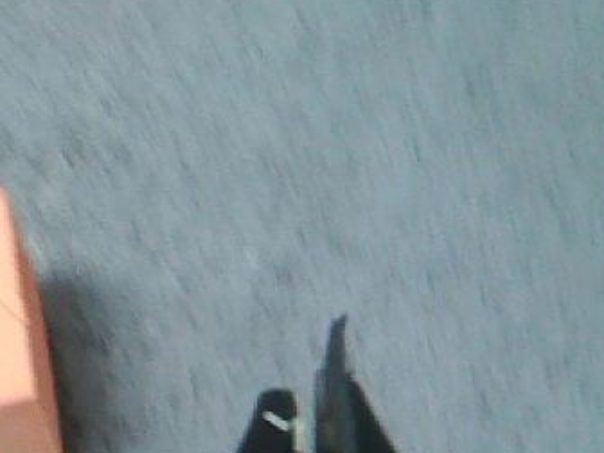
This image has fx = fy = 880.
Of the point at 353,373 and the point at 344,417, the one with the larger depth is the point at 353,373.
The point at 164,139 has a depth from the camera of 30.8 centimetres.
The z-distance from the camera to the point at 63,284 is 27.5 centimetres.
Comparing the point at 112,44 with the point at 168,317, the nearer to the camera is the point at 168,317.
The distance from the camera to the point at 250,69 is 33.0 centimetres.
